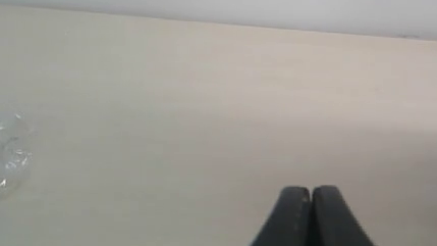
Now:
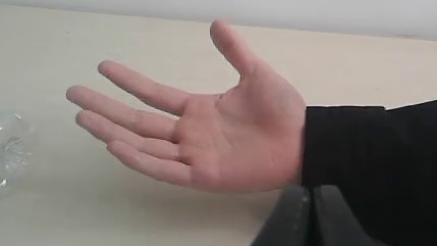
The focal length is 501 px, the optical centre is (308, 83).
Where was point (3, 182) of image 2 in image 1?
[3, 182]
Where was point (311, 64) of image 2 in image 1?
[312, 64]
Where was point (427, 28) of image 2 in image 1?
[429, 28]
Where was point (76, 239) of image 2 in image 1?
[76, 239]
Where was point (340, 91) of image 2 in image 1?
[342, 91]
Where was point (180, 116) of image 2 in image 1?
moved
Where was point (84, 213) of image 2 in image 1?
[84, 213]
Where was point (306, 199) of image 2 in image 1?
on the gripper
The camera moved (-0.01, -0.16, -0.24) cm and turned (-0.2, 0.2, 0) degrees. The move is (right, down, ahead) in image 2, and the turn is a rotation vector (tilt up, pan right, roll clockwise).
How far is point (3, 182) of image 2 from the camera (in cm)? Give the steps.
Same point in image 1: (3, 182)
Lens distortion: small
With the camera's turn undone = (3, 182) rotated by (0.2, -0.2, 0) degrees = (1, 180)
Parallax in x = 1 − 3 = -2 px, too small to triangulate
Depth ≈ 39.8 cm
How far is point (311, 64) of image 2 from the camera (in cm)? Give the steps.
Same point in image 1: (312, 64)
Lens distortion: small
With the camera's turn undone = (312, 64) rotated by (0.2, -0.2, 0) degrees = (310, 62)
Parallax in y = 62 − 64 = -2 px, too small to triangulate
Depth ≈ 60.5 cm
